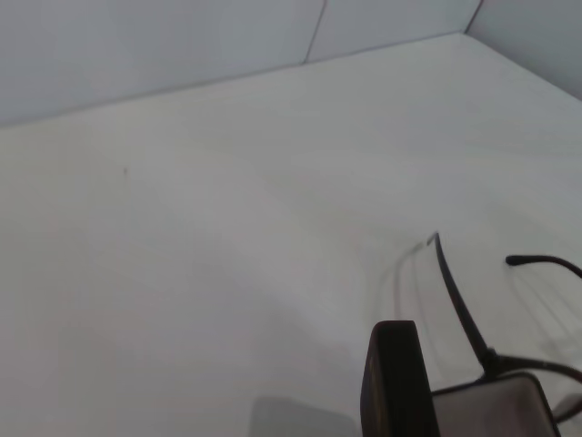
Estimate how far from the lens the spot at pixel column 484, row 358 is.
Approx. 33.7 cm.

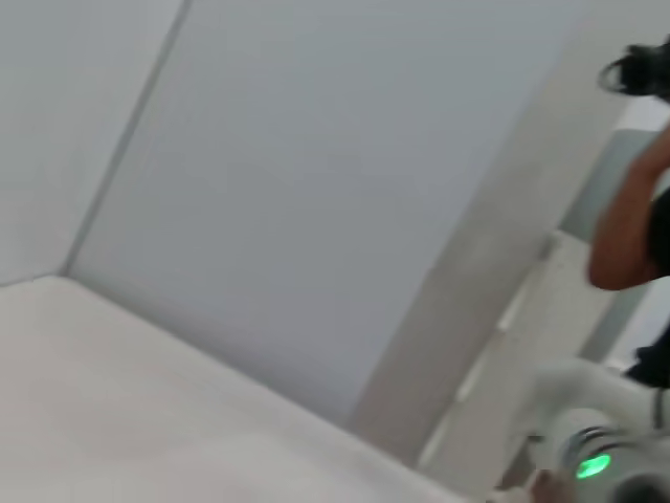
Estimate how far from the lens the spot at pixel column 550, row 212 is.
Approx. 142.5 cm.

